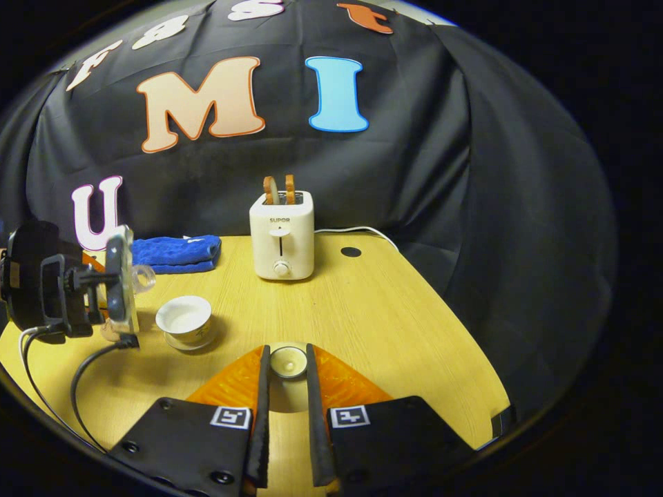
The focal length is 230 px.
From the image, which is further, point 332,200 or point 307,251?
point 332,200

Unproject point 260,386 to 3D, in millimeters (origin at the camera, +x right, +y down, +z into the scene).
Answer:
(-31, 77, 85)

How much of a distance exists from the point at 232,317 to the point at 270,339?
0.090 meters

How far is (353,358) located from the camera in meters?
0.271

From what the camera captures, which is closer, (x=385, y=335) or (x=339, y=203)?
(x=385, y=335)

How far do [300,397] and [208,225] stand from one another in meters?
0.682

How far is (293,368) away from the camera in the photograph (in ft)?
0.380

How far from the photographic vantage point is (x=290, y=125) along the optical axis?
52.3 centimetres

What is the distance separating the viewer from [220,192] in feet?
1.947

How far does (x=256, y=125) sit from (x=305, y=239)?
412 millimetres

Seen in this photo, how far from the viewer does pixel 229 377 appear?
0.289 feet

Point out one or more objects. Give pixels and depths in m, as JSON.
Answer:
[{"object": "table", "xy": [399, 324], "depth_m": 0.337}, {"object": "blue cloth", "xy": [177, 252], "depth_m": 0.480}, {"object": "lid", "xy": [288, 361], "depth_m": 0.121}, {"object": "toaster", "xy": [282, 235], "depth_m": 0.382}, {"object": "teacup", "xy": [185, 319], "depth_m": 0.249}]

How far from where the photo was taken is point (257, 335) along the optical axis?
302 millimetres

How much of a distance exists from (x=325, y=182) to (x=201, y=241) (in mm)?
401

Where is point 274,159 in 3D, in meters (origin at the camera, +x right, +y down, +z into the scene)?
(-0.152, -0.292, 0.570)

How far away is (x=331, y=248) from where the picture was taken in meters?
0.604

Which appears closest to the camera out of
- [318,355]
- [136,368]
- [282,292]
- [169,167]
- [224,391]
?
[224,391]

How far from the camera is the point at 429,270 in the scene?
733 millimetres
